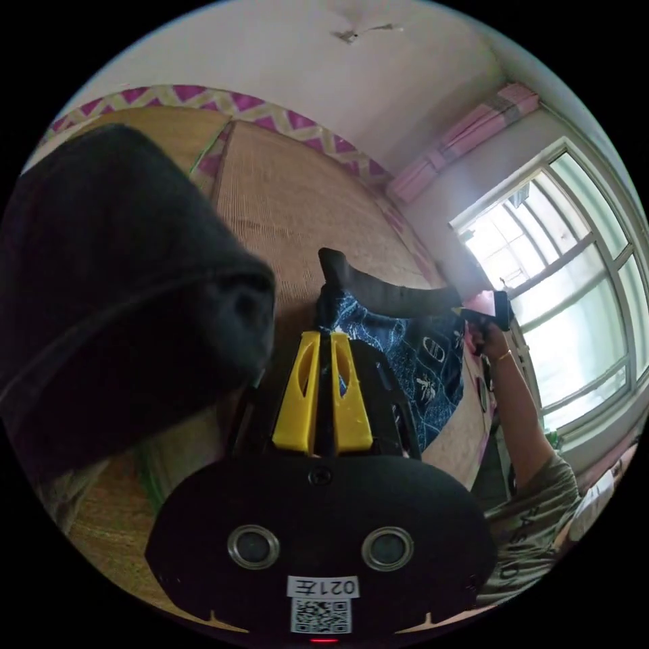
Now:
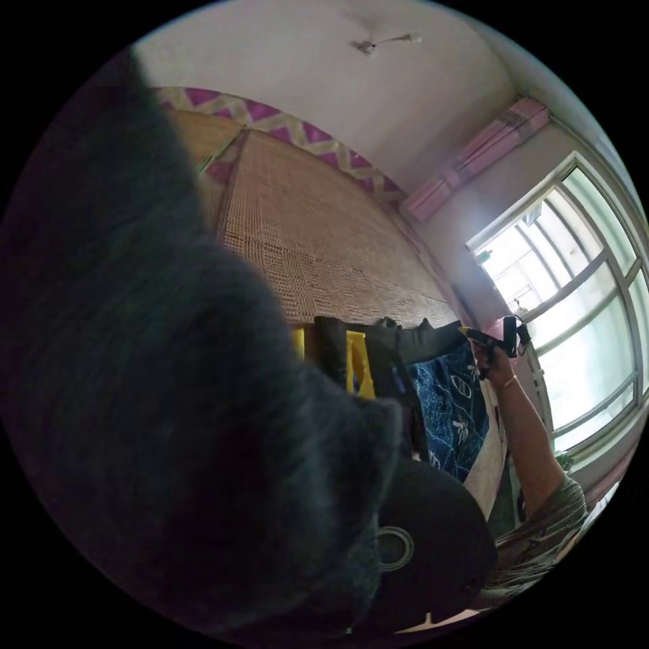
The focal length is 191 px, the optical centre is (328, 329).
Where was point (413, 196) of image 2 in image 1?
[399, 178]
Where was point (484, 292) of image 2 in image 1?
[466, 268]
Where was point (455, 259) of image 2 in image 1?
[440, 239]
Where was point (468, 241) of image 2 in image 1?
[452, 221]
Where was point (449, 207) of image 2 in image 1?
[434, 188]
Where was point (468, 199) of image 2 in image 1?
[453, 181]
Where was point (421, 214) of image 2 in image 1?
[407, 195]
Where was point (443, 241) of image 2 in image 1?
[428, 222]
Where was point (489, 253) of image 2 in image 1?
[472, 232]
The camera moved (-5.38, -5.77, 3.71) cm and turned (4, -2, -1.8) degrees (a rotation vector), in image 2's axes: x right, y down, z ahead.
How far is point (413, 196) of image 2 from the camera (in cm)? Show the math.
In image 1: (399, 178)
Lens distortion: too large to triangulate
Depth by eye: about 167.3 cm
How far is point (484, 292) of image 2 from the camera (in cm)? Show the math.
In image 1: (466, 268)
Lens distortion: too large to triangulate
Depth by eye: about 138.1 cm
